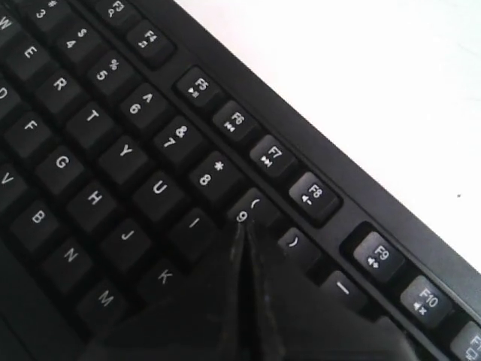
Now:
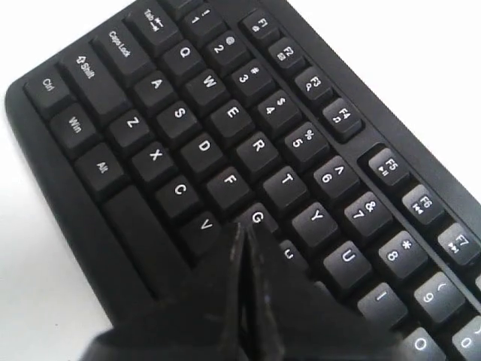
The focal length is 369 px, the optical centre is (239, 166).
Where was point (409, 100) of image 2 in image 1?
[240, 17]
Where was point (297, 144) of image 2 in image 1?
[101, 76]
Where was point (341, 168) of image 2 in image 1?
[149, 96]
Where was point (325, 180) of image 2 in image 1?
[132, 110]
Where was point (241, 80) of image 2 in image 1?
[37, 14]
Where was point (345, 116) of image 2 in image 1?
[151, 38]
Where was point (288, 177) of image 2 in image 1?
[93, 114]
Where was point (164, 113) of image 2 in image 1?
out of view
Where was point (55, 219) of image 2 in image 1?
out of view
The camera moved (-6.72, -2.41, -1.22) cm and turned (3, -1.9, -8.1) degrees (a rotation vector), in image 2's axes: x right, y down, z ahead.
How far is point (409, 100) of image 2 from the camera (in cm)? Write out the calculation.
Match in image 1: (240, 17)
Lens distortion: small
With the camera's turn undone = (240, 17) rotated by (-3, 1.9, 8.1) degrees = (271, 41)
Shift in x = 271 - 409 = -138 px
Pixels from centre = 271 - 239 = 32 px
Depth = (focal length · move right - pixels from centre · move ahead) / shift = (369 · (-6.72) - 32 · (-1.22)) / (-138) = (-2479.68 - (-39.04)) / (-138) = -2440.64 / (-138) = 17.7 cm
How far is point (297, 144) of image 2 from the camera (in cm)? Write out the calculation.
Match in image 1: (101, 76)
Lens distortion: small
With the camera's turn undone = (101, 76) rotated by (-3, 1.9, 8.1) degrees = (129, 80)
Shift in x = 129 - 297 = -168 px
Pixels from centre = 129 - 239 = -110 px
Depth = (focal length · move right - pixels from centre · move ahead) / shift = (369 · (-6.72) - (-110) · (-1.22)) / (-168) = (-2479.68 - 134.2) / (-168) = -2613.88 / (-168) = 15.6 cm
